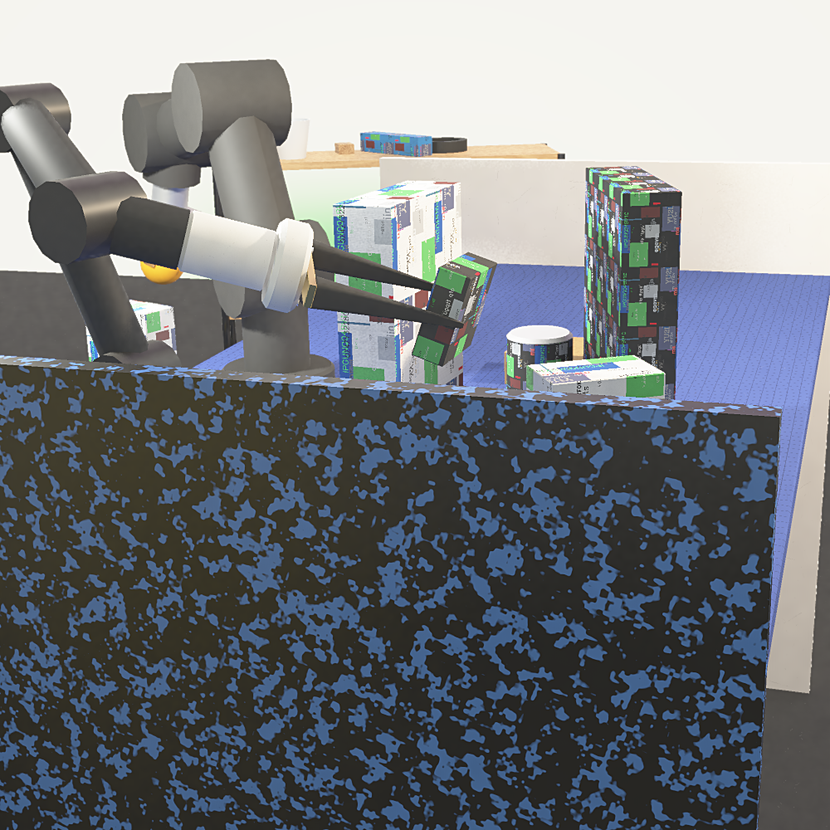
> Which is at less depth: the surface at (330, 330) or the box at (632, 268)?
box at (632, 268)
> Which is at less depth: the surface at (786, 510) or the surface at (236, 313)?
surface at (786, 510)
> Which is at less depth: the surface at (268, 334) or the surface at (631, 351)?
surface at (631, 351)
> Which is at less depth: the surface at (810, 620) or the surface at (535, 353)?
surface at (535, 353)
